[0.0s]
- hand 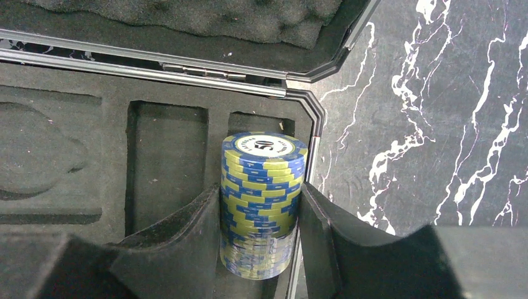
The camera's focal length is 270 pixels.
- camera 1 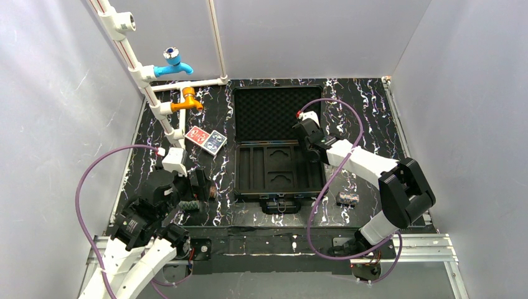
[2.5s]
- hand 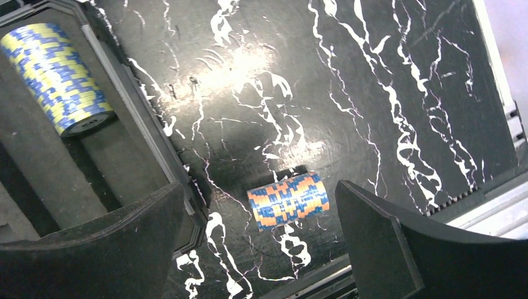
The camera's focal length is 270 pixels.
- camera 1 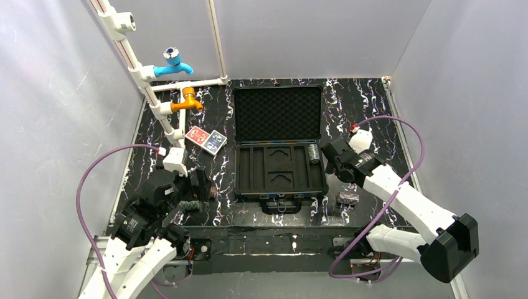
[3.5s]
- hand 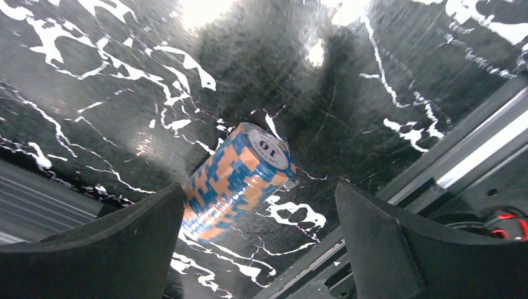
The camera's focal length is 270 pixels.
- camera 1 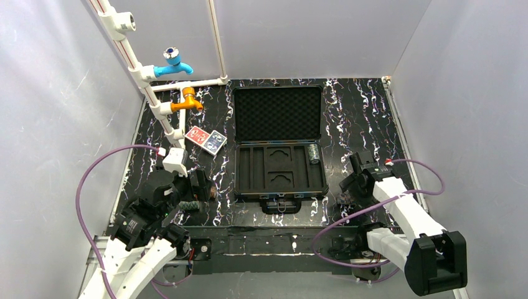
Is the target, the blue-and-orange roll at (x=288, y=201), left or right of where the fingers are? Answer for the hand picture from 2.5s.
Right

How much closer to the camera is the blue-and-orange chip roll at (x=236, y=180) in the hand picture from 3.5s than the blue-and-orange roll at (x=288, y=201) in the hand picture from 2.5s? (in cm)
10 cm

